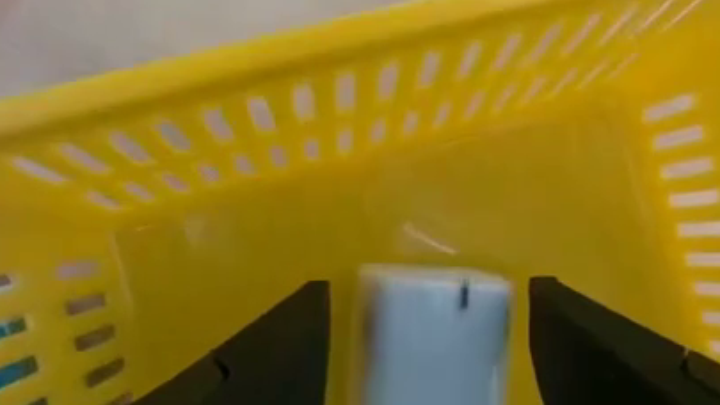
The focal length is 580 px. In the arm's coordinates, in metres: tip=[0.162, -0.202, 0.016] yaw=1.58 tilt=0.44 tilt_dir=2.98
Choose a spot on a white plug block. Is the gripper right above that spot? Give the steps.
White plug block: at (429, 363)
Spot straight below the gripper: (443, 309)
Gap right in the image ~ -0.004 m
Gap up in the image ~ -0.008 m
Image right, in the arm's axes = (cos(yaw), sin(yaw)) = (cos(1.58), sin(1.58)) = (-0.009, 1.000)
Image up, in the arm's axes = (-sin(yaw), cos(yaw)) = (-1.000, -0.009)
Move = gap right * image right + gap up * image up = -0.004 * (-0.009, 1.000) + (-0.008) * (-1.000, -0.009) = (0.008, -0.004) m
Goal = tip + move = (0.162, -0.202) + (0.008, -0.004) = (0.170, -0.206) m
Distance to move = sqrt(0.008**2 + (-0.004)**2) = 0.009 m
Lined up (within 0.02 m)? 0.009 < 0.02, so yes
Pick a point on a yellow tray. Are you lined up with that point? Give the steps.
Yellow tray: at (674, 146)
Spot straight below the gripper: (443, 309)
Gap right in the image ~ 0.057 m
Gap up in the image ~ 0.035 m
Image right, in the arm's axes = (cos(yaw), sin(yaw)) = (cos(1.58), sin(1.58)) = (-0.009, 1.000)
Image up, in the arm's axes = (-sin(yaw), cos(yaw)) = (-1.000, -0.009)
Move = gap right * image right + gap up * image up = 0.057 * (-0.009, 1.000) + 0.035 * (-1.000, -0.009) = (-0.036, 0.057) m
Goal = tip + move = (0.162, -0.202) + (-0.036, 0.057) = (0.126, -0.145) m
Distance to move = sqrt((-0.036)**2 + 0.057**2) = 0.067 m
Lined up (within 0.02 m)? 0.067 >= 0.02, so no
